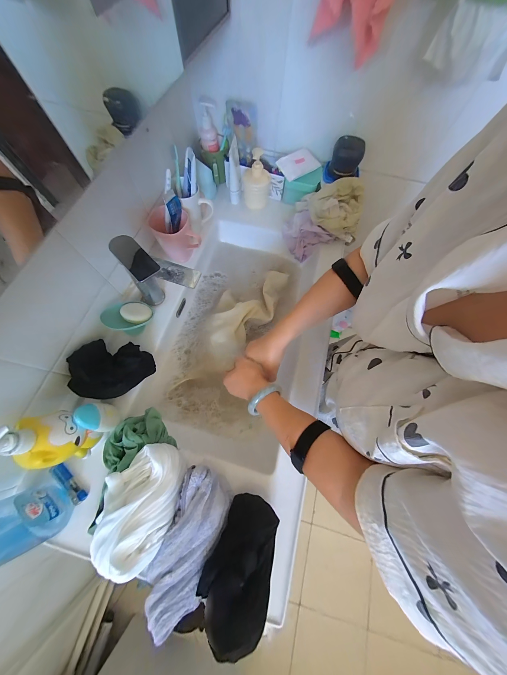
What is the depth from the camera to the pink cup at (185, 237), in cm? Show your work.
Opposite edges: (156, 206), (188, 261)
Real size across the view ~ 16.1 cm
Apparent size = sqrt((188 - 156)**2 + (261 - 206)**2) = 64 px
Focal length ~ 210 px
Distance from the camera = focal length * real size / apparent size = 210 * 16.1 / 64 = 52.8 cm
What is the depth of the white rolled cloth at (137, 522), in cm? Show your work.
Opposite edges: (155, 443), (116, 583)
Real size across the view ~ 21.4 cm
Apparent size = sqrt((155 - 116)**2 + (583 - 443)**2) = 145 px
Distance from the camera = focal length * real size / apparent size = 210 * 21.4 / 145 = 31.0 cm
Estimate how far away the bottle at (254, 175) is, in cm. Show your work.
Opposite edges: (254, 148), (258, 210)
Real size across the view ~ 17.1 cm
Apparent size = sqrt((258 - 254)**2 + (210 - 148)**2) = 62 px
Distance from the camera = focal length * real size / apparent size = 210 * 17.1 / 62 = 57.9 cm
